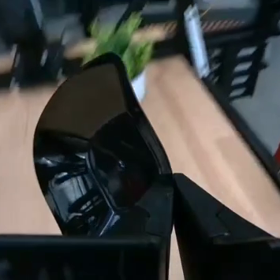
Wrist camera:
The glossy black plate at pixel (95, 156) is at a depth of 13.9 cm.
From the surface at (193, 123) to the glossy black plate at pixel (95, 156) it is 36.2 cm.
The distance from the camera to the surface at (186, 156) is 42.4 cm.
